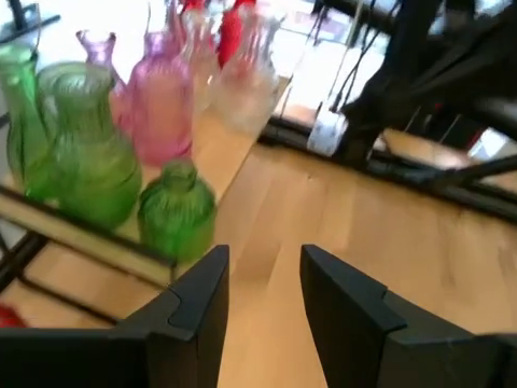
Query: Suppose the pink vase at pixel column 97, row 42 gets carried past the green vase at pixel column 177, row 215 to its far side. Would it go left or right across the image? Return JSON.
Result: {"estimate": "right"}
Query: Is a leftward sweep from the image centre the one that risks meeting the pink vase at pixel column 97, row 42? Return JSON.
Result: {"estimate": "yes"}
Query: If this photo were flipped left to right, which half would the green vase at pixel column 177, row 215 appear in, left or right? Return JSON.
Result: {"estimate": "right"}
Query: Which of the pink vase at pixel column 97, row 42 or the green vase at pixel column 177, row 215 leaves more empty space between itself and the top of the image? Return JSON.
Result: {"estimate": "the green vase"}
